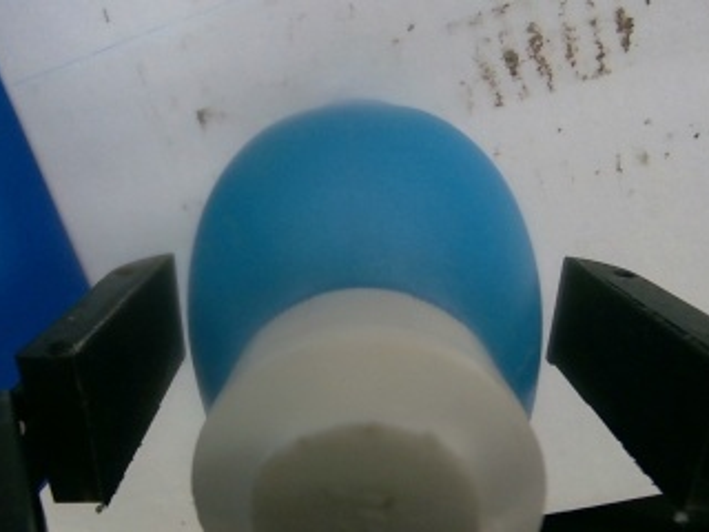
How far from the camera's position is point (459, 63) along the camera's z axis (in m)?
0.207

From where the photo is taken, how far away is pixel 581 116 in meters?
0.213

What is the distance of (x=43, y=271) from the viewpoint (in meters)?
0.206

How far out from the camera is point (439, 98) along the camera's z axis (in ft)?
0.692

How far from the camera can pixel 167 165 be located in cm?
21.9

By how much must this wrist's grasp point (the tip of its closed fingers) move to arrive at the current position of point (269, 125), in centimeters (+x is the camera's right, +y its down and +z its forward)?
(-3.9, -7.0, 9.9)

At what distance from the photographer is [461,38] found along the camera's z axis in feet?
0.669

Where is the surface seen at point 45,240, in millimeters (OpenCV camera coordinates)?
(-142, -12, 211)

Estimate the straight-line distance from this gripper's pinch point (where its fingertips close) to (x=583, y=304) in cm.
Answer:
4.7

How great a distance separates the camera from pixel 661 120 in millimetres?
214

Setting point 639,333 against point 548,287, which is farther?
point 548,287

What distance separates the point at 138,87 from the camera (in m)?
0.209

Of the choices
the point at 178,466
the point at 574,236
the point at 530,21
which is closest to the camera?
the point at 530,21

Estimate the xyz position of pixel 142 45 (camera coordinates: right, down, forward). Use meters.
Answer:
(-0.093, -0.097, 0.204)

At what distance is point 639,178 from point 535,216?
0.046 m

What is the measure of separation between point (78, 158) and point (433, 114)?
0.165 m

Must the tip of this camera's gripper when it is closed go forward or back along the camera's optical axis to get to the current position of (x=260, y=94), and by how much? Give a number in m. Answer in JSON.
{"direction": "forward", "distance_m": 0.096}

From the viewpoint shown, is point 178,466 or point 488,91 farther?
point 178,466

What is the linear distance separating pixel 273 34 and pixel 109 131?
88 mm

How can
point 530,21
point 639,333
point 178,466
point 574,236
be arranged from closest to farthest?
1. point 639,333
2. point 530,21
3. point 574,236
4. point 178,466

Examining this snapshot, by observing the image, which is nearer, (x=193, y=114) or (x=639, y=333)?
(x=639, y=333)

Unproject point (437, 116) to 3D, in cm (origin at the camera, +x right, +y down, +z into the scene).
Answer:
(3.6, -6.5, 21.3)

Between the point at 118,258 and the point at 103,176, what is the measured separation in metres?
0.041

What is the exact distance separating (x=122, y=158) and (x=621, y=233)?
234 mm

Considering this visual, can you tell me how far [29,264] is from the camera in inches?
7.81

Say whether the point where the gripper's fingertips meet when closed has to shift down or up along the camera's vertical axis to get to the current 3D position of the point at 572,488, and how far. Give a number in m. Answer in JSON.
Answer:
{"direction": "down", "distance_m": 0.115}

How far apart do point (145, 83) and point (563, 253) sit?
0.679 ft
